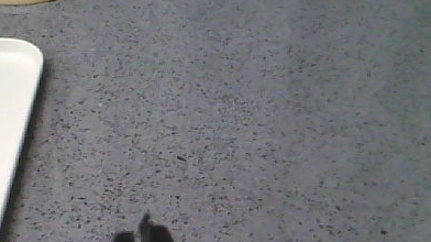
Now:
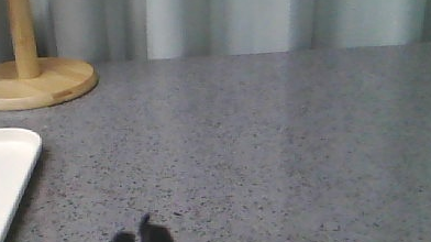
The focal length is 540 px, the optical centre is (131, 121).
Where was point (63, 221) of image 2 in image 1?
[68, 160]
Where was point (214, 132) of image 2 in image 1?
[223, 51]
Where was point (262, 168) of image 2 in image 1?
[268, 105]
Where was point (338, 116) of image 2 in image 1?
[352, 36]
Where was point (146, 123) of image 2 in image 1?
[152, 34]
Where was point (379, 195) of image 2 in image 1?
[382, 147]
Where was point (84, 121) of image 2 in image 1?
[86, 26]
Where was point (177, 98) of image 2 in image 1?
out of view
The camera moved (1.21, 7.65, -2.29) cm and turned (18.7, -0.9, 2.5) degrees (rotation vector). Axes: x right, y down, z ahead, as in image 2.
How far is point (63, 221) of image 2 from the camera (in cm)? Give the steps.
Same point in image 1: (68, 160)
Lens distortion: small
With the camera's turn undone = (68, 160) rotated by (-18.7, 0.9, -2.5) degrees = (78, 351)
Disparity in y = 351 - 221 = 130 px
Pixels from centre = 351 - 121 = 230 px
Depth = (focal length * move down - pixels from centre * move ahead) / disparity = (540 * 7.65 - 230 * (-2.29)) / 130 = (4131 - (-526.7)) / 130 = 4657.7 / 130 = 35.8 cm
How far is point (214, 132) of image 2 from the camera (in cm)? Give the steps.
Same point in image 1: (223, 51)
Lens distortion: small
With the camera's turn undone = (223, 51) rotated by (-18.7, 0.9, -2.5) degrees = (234, 225)
Disparity in y = 225 - 132 = 93 px
Pixels from centre = 225 - 121 = 104 px
Depth = (focal length * move down - pixels from centre * move ahead) / disparity = (540 * 7.65 - 104 * (-2.29)) / 93 = (4131 - (-238.16)) / 93 = 4369.16 / 93 = 47.0 cm
